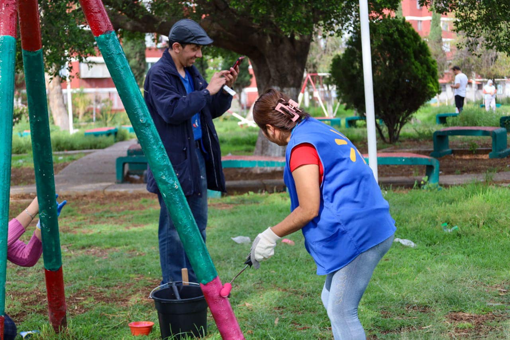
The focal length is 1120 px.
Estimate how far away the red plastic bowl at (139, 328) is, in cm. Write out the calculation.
Edges: (128, 325), (154, 323)
True size ≈ 15.1 cm
Size in pixels = √((154 − 128)² + (325 − 323)²) = 26 px
Depth = focal length × true size ÷ size in pixels = 1120 × 15.1 ÷ 26 = 650.5 cm
